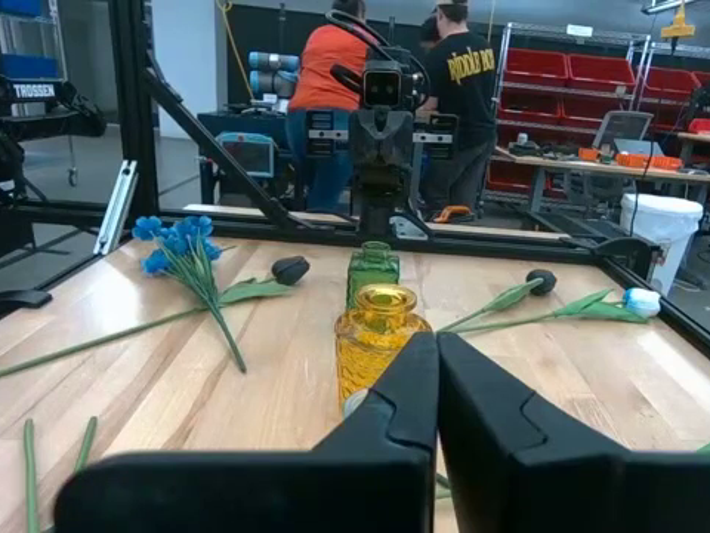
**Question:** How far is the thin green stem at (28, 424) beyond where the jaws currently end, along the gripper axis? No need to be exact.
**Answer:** Roughly 17cm

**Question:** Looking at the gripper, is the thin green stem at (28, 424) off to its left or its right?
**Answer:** Left

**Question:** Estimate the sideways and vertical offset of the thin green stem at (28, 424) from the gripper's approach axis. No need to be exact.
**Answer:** Left by 26cm, down by 16cm

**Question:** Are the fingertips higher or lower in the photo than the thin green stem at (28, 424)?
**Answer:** Higher

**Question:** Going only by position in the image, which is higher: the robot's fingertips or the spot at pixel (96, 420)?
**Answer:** The robot's fingertips

